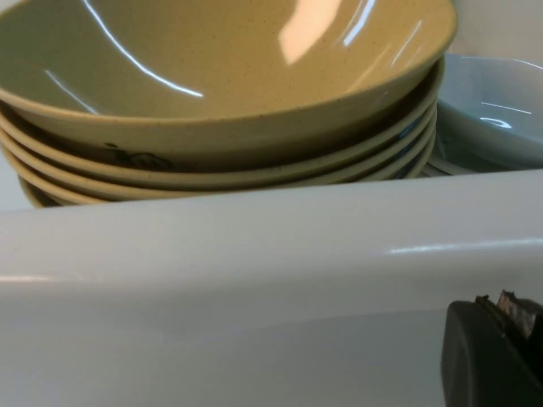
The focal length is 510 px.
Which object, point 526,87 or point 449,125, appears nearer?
point 449,125

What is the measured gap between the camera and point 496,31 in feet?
1.517

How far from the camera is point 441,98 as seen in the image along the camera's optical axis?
0.292 m

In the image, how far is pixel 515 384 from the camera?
0.081 m

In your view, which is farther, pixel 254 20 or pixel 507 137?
pixel 254 20

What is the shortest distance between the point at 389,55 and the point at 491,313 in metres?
0.184

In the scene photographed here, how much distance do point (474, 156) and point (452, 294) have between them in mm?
163

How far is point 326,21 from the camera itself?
0.992 ft

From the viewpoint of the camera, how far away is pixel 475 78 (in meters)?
0.324

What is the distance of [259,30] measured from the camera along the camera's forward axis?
12.46 inches

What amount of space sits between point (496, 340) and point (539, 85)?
0.288 m

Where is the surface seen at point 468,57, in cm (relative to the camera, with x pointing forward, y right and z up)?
(32.9, 12.8, 9.5)

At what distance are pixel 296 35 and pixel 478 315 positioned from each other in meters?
0.247

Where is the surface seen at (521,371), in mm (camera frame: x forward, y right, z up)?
(83, 41, -28)

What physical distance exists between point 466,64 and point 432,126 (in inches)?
4.48

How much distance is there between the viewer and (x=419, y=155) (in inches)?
9.32

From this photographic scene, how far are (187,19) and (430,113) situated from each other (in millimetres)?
163

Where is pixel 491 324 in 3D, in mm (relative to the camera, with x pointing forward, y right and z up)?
(96, 42, -23)

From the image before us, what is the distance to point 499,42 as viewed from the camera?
457 mm

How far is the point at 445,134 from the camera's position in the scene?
10.51 inches
